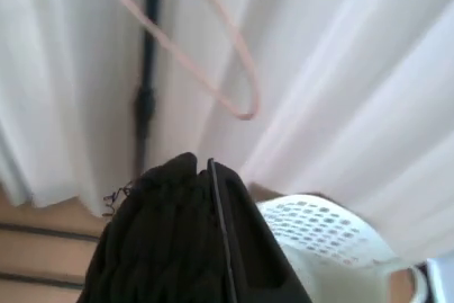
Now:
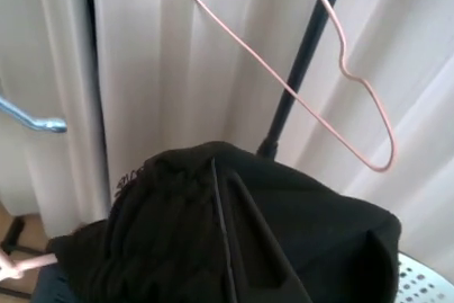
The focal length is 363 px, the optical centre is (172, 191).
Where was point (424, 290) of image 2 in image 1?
[347, 234]
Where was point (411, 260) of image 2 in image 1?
[337, 206]
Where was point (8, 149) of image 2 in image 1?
out of view
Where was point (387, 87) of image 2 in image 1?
[292, 14]
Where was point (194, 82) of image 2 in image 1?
[68, 12]
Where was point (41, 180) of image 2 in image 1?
out of view
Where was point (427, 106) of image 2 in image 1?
[337, 38]
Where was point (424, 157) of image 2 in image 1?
[339, 98]
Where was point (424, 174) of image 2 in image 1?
[340, 117]
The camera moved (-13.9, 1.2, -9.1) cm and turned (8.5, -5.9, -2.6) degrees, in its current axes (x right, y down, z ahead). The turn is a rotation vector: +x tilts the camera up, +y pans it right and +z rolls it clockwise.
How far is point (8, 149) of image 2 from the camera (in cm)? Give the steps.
Same point in image 1: out of view, so can't triangulate
Depth by eye ~ 106.6 cm
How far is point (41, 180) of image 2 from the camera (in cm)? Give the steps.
Same point in image 1: out of view, so can't triangulate
Depth by eye ~ 108.2 cm
